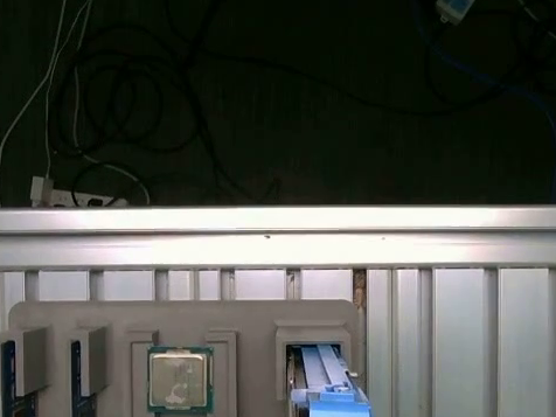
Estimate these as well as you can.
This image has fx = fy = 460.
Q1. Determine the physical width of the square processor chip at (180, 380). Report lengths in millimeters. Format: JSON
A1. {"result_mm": 35}

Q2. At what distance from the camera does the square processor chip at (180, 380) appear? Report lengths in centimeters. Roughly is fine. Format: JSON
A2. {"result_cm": 26}

